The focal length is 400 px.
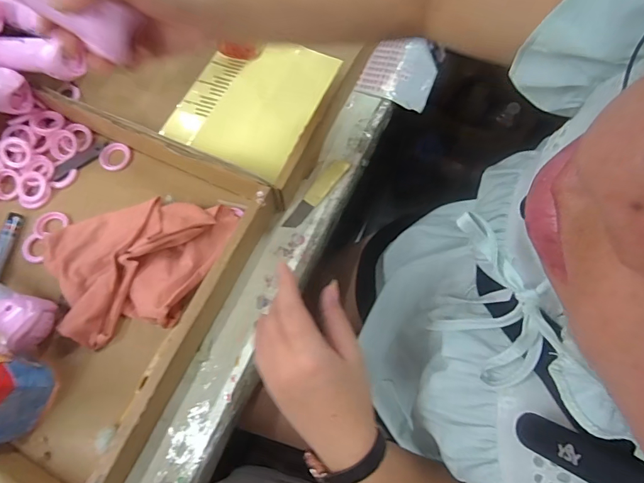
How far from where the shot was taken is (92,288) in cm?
40.5

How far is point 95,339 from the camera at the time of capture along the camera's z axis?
1.293ft

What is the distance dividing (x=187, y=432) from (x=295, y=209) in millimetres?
255

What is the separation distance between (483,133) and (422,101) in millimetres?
642

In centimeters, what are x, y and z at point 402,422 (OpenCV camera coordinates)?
(8.8, 20.1, 45.5)

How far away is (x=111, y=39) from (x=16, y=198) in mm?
297

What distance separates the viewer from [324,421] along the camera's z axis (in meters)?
0.287

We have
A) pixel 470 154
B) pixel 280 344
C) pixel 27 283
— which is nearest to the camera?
pixel 280 344

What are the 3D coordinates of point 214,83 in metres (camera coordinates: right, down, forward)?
(-0.138, -0.201, 0.507)

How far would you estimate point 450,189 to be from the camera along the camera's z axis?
1.207 m

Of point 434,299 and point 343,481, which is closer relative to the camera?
point 343,481

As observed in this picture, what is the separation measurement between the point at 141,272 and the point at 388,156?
34.70 inches

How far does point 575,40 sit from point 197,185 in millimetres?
374

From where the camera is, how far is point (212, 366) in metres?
0.403

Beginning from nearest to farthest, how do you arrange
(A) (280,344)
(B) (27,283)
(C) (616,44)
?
(C) (616,44) → (A) (280,344) → (B) (27,283)

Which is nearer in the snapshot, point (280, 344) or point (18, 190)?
point (280, 344)

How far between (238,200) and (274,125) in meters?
0.116

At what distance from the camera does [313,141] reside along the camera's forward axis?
452 mm

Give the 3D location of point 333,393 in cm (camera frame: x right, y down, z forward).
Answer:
(0.7, 10.7, 28.6)

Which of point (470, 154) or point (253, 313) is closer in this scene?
point (253, 313)

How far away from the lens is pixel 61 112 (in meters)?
0.483

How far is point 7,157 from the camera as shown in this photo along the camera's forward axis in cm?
46.5

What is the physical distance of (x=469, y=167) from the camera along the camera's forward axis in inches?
45.76
